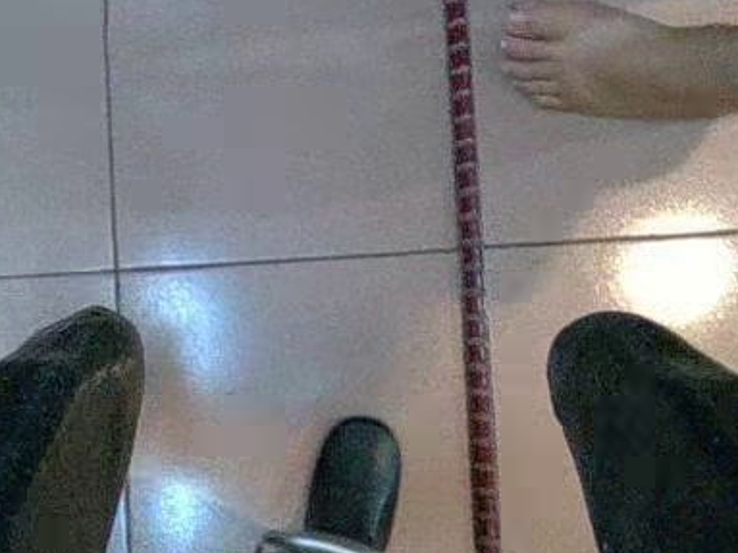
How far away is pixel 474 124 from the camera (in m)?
0.67

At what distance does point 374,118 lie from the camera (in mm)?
664

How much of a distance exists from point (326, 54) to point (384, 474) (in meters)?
0.36

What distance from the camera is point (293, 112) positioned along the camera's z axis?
0.66 meters

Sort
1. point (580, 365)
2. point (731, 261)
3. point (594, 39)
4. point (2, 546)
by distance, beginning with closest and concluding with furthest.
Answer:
point (2, 546), point (580, 365), point (594, 39), point (731, 261)

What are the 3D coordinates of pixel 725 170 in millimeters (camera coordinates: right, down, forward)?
(291, -87, 672)

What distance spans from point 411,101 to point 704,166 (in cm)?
24.7

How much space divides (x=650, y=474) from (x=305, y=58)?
625 mm

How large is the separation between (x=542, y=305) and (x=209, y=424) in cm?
30.0

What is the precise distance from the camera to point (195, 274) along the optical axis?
66.1cm

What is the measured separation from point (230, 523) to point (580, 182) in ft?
1.36

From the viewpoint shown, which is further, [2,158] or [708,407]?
[2,158]

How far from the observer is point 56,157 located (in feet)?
2.17

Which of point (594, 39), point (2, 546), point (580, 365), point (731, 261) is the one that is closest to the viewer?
point (2, 546)

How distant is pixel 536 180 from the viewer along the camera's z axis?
2.182 feet

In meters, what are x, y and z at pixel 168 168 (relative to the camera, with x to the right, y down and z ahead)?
(-0.175, -0.094, 0.663)

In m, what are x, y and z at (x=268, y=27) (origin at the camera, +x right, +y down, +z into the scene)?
(-0.087, -0.214, 0.665)

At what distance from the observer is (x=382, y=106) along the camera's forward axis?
0.67 meters

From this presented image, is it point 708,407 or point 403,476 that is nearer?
point 708,407

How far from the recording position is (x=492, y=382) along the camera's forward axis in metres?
0.65

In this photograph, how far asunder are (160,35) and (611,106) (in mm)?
381

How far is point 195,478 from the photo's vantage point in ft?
2.15

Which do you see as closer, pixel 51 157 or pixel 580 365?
pixel 580 365
